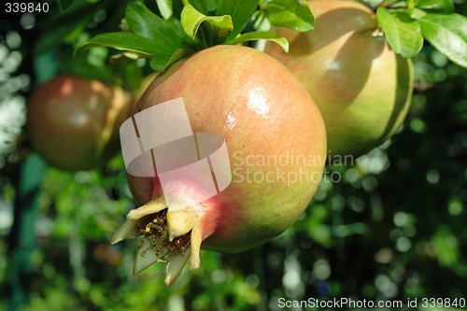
[request] How wide must the gripper open to fit around the ripe pomegranate seen at (x=254, y=154) (centimetres)? Roughly is fine. Spell it out.
[reply] Eight centimetres.
[request] How wide must the gripper open to fit around the pomegranate calyx seen at (x=163, y=236) (centimetres)? Roughly is fine. Spell it out.
[reply] Three centimetres.
